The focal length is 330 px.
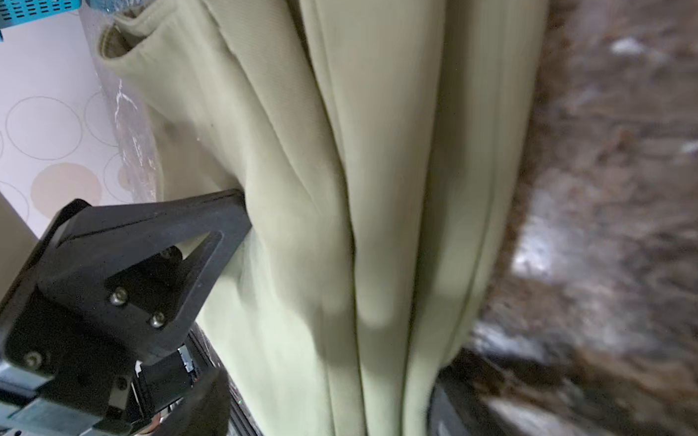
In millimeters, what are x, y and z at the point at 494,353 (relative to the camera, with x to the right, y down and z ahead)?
(34, 30, 84)

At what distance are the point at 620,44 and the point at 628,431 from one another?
6.3 cm

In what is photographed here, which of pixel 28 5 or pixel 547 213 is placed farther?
pixel 28 5

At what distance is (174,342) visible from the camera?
0.161m

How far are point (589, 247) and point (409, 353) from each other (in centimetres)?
5.0

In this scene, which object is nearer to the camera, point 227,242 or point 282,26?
point 282,26

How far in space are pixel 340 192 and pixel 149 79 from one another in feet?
0.354

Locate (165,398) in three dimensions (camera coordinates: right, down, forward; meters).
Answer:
(-0.246, 0.223, 0.443)

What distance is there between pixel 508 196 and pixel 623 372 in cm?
3.4

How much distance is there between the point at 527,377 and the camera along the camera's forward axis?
79 mm

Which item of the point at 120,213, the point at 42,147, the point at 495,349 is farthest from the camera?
the point at 42,147

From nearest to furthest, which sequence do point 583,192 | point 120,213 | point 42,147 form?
point 583,192
point 120,213
point 42,147

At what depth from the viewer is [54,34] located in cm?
52.2

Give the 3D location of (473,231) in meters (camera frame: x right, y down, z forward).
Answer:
(0.026, 0.002, 0.072)

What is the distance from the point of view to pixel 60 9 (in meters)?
0.408

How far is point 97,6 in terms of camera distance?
354mm

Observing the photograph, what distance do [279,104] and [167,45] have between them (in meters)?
0.068

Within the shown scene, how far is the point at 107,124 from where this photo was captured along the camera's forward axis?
0.603 metres

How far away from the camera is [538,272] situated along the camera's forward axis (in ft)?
0.228

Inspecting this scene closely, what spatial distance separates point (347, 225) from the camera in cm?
8.9

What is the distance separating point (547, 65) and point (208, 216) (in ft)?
0.423

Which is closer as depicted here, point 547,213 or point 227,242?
point 547,213

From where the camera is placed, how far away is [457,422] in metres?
0.077
